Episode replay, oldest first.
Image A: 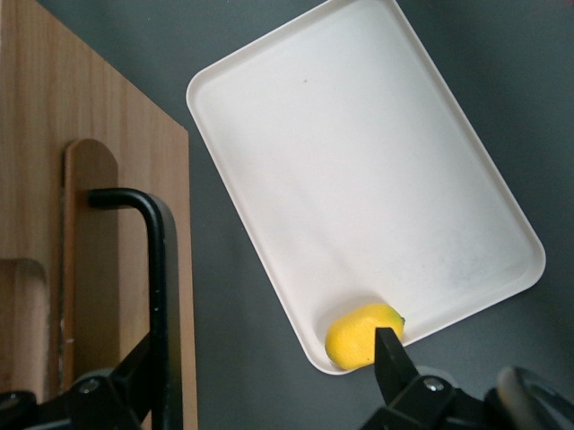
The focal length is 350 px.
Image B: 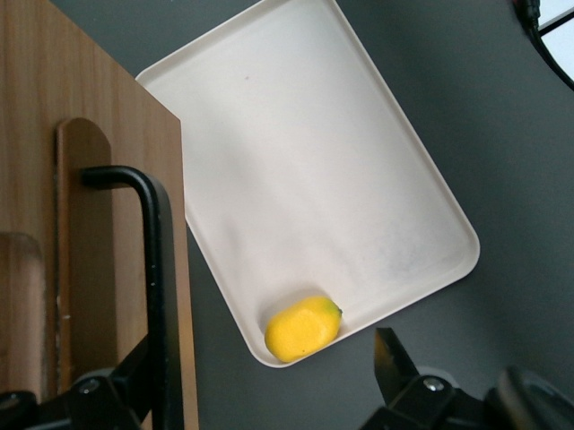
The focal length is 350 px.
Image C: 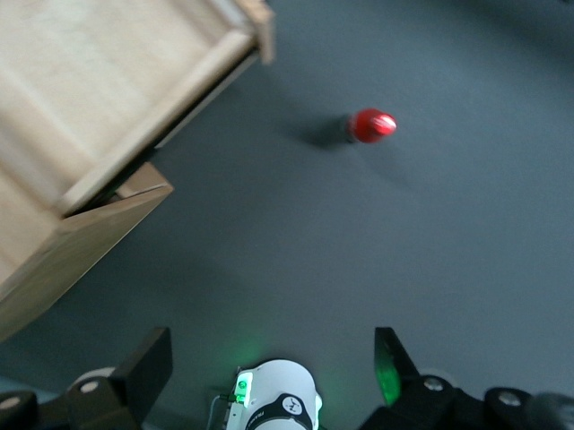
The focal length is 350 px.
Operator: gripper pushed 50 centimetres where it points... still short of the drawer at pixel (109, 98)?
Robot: nope
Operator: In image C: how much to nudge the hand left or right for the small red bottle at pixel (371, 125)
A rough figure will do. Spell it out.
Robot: right eleven centimetres
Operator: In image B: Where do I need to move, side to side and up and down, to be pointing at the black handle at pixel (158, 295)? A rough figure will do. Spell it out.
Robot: left four centimetres / up three centimetres
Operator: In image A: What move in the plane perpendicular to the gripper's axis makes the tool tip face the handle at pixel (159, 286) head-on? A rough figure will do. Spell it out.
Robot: left four centimetres / up three centimetres
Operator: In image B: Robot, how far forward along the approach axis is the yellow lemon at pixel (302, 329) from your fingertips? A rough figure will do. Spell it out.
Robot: seventeen centimetres
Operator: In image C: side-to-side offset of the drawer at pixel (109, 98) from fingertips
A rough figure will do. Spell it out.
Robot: left eighteen centimetres
